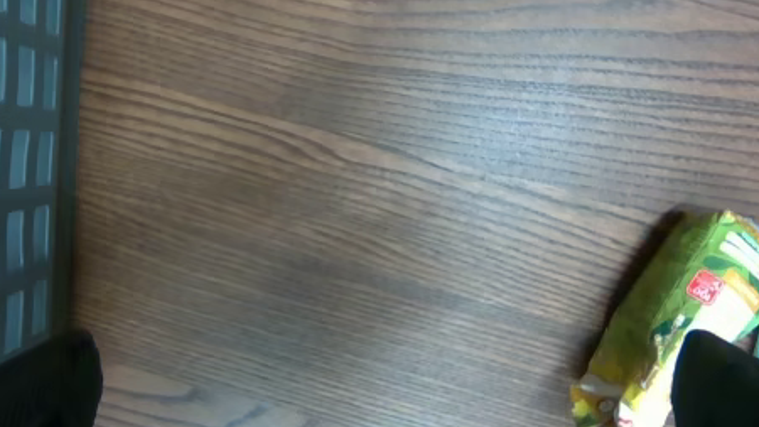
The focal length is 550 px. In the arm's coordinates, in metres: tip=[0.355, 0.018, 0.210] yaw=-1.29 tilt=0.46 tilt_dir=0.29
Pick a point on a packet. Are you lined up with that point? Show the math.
Packet: pixel (719, 277)
Spot straight below the gripper: (378, 227)
Error right in the image ≈ 0.167 m
Error up in the image ≈ -0.018 m
Image right, in the arm's axes = (cos(yaw), sin(yaw)) = (cos(-1.29), sin(-1.29)) = (0.277, -0.961)
Image up, in the arm's axes = (-sin(yaw), cos(yaw)) = (0.961, 0.277)
Move = error right · image right + error up · image up = 0.167 · (0.277, -0.961) + (-0.018) · (0.961, 0.277) = (0.029, -0.165) m
Goal = tip + move = (0.355, 0.018) + (0.029, -0.165) = (0.384, -0.147) m
Length of the move = √(0.029² + (-0.165)²) = 0.168 m
Lined up (within 0.02 m)? 0.168 ≥ 0.02, so no
